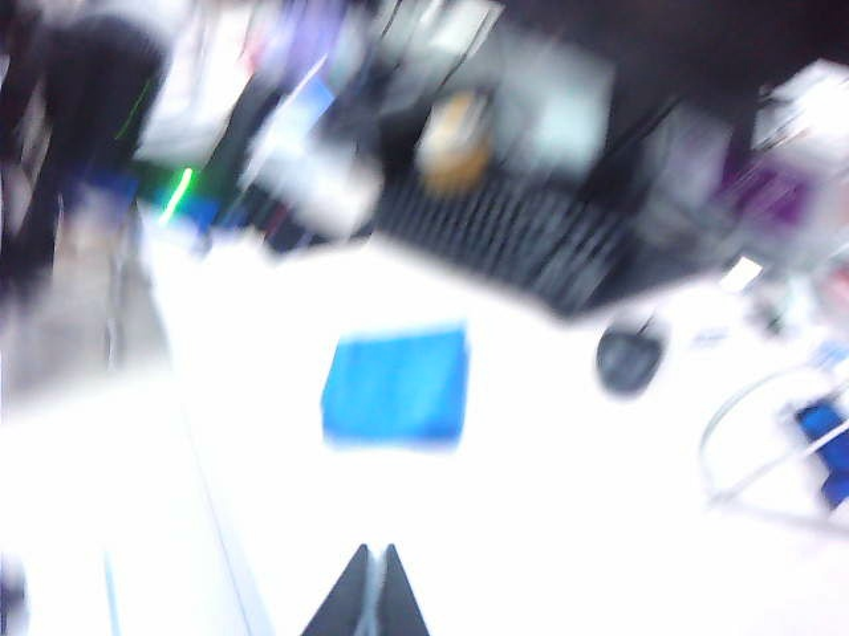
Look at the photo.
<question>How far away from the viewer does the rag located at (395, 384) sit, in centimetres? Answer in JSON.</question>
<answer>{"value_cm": 60.3}</answer>
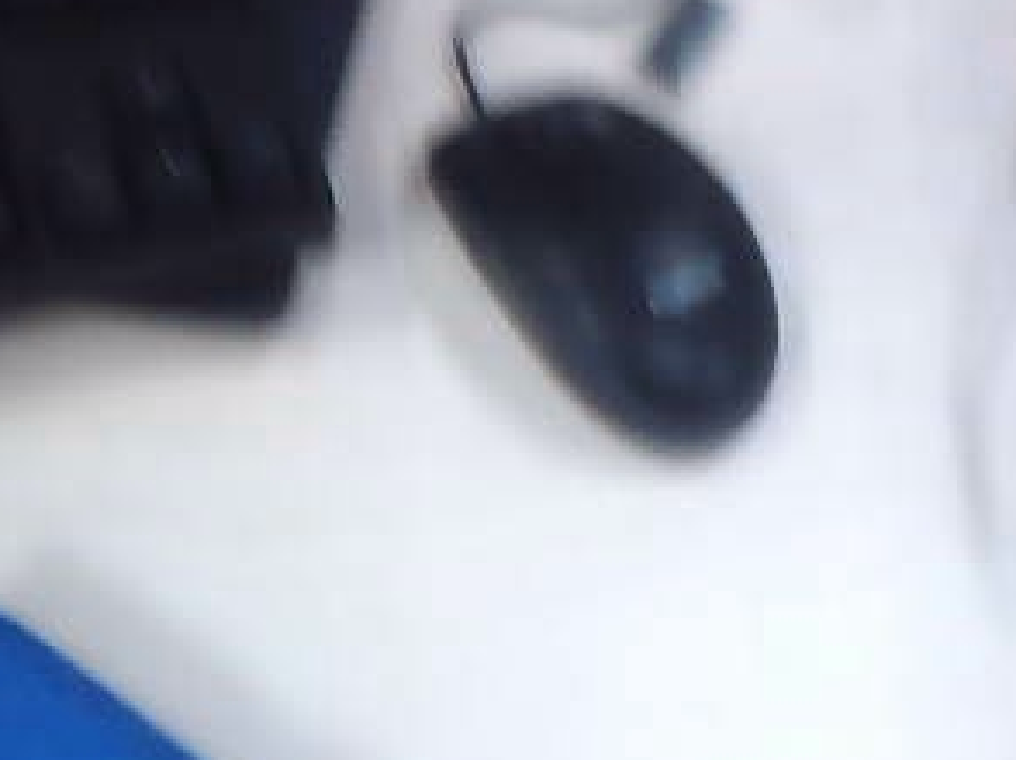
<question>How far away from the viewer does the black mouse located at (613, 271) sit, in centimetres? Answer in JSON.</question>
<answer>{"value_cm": 35.9}</answer>
